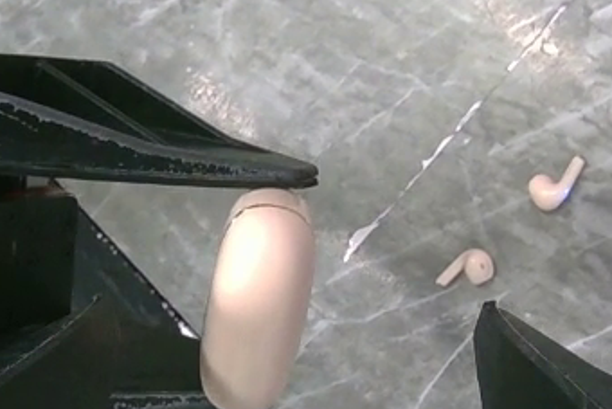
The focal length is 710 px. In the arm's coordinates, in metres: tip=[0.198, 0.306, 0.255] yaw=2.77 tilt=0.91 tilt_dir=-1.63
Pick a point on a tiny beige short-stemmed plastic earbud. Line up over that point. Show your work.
Tiny beige short-stemmed plastic earbud: at (474, 263)
Going straight down, the gripper lands at: (309, 316)
Error right in the image: about -0.002 m
Error up in the image: about -0.002 m
Image right, in the arm's axes = (cos(yaw), sin(yaw)) = (cos(2.77), sin(2.77)) = (-0.932, 0.363)
Image up, in the arm's axes = (-sin(yaw), cos(yaw)) = (-0.363, -0.932)
Move = error right * image right + error up * image up = -0.002 * (-0.932, 0.363) + (-0.002) * (-0.363, -0.932) = (0.003, 0.001) m
Goal = tip + move = (0.198, 0.306) + (0.003, 0.001) = (0.201, 0.307) m
Distance to move = sqrt(0.003^2 + 0.001^2) = 0.003 m
Lined up already (within 0.02 m)? 0.003 < 0.02, so yes
